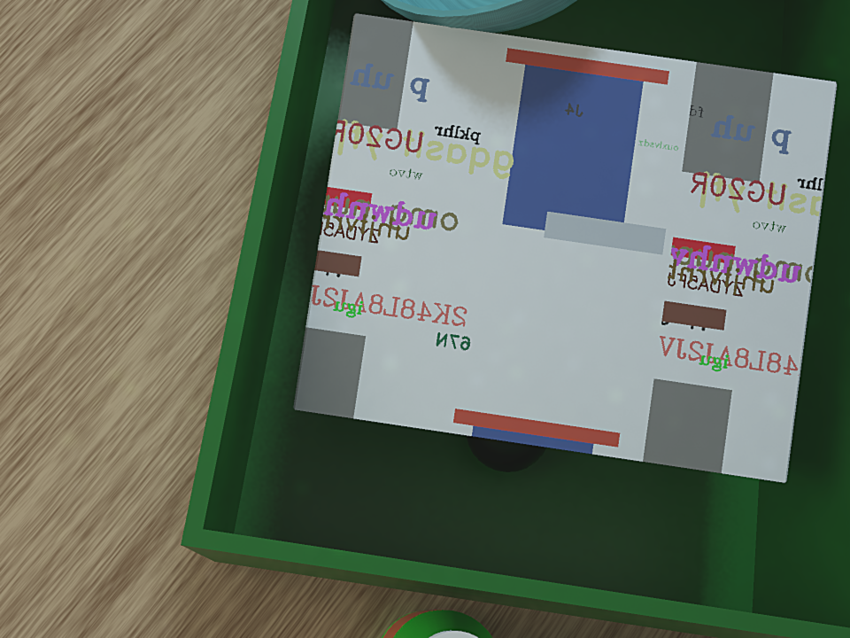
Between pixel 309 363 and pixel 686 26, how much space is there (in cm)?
30.9

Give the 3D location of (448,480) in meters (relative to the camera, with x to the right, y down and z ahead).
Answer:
(0.011, 0.077, 0.502)

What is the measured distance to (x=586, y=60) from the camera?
42.5 cm

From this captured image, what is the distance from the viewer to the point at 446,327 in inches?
16.50

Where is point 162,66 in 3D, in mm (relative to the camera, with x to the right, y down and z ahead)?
(-137, -132, 550)

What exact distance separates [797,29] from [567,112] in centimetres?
21.3

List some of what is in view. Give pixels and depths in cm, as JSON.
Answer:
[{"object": "box", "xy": [567, 247], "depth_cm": 42.1}]

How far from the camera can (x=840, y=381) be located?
44.5 cm

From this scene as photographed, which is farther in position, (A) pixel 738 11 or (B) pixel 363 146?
(A) pixel 738 11

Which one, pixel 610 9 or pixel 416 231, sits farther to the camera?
pixel 610 9

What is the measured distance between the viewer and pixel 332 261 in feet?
1.381

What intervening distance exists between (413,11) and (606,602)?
242 millimetres

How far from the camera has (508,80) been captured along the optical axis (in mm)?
425

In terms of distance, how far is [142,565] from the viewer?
1.580 ft

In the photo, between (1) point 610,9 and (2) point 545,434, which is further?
(1) point 610,9

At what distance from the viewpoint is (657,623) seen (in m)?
0.433

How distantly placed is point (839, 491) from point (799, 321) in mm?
74

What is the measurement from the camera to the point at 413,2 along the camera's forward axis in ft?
1.516
